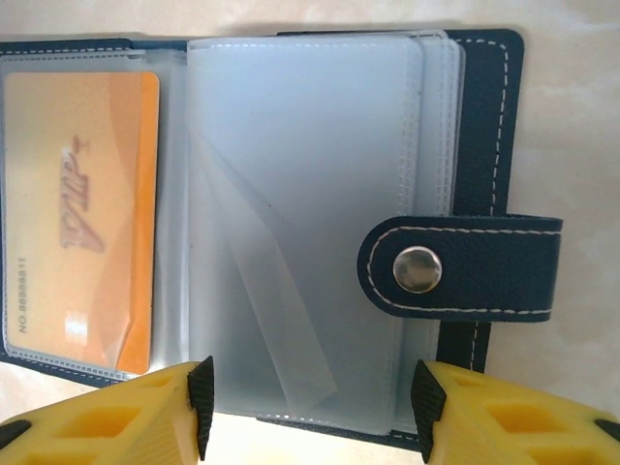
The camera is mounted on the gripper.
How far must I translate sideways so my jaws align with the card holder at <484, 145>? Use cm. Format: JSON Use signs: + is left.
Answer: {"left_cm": -4.0}
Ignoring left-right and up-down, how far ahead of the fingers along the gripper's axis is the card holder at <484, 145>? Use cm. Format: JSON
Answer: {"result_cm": 1.9}
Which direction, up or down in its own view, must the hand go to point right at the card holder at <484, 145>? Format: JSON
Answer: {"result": "up"}
